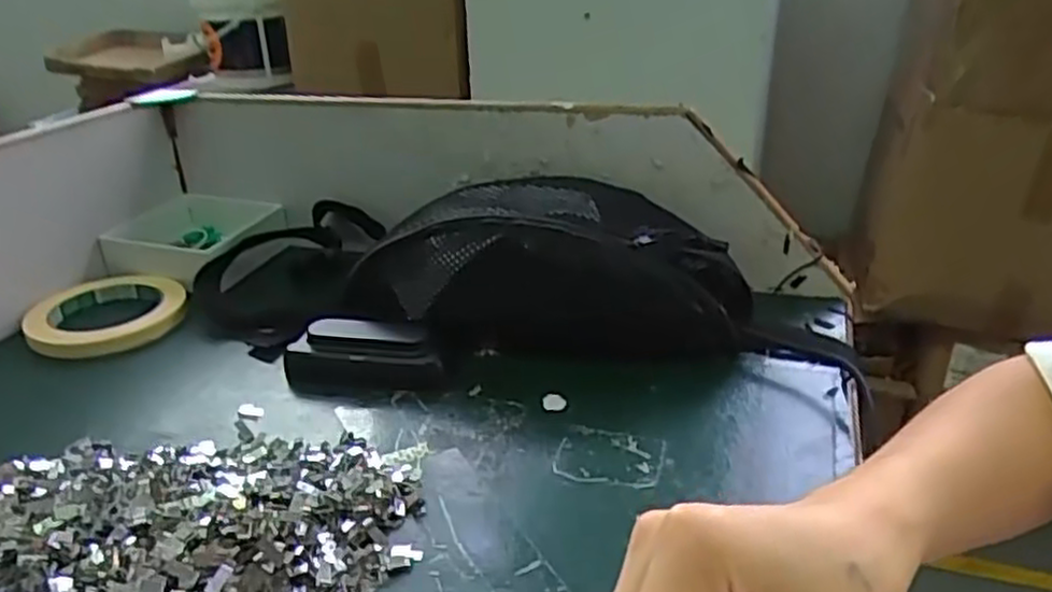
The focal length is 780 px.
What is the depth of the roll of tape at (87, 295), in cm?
59.4
